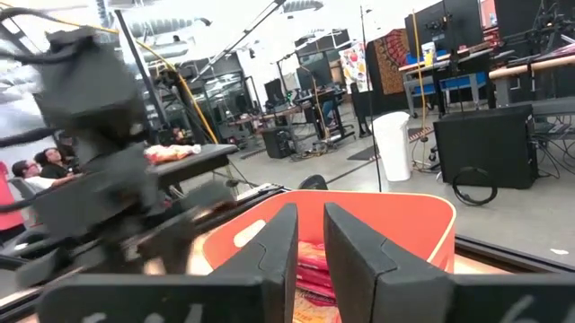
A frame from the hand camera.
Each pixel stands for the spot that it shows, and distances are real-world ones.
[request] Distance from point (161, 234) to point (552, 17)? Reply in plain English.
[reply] distance from point (552, 17) to point (161, 234) is roughly 10.3 ft
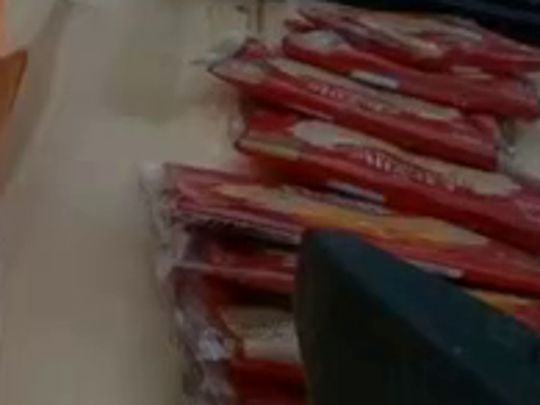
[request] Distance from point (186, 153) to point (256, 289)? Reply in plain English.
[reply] distance from point (256, 289) to point (186, 153) is roughly 0.5 ft
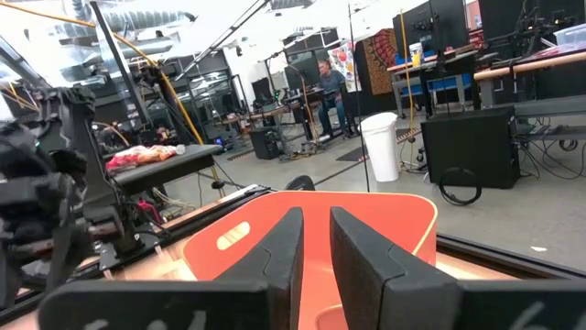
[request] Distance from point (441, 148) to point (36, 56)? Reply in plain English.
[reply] distance from point (36, 56) to point (441, 148) is roughly 17.0 ft
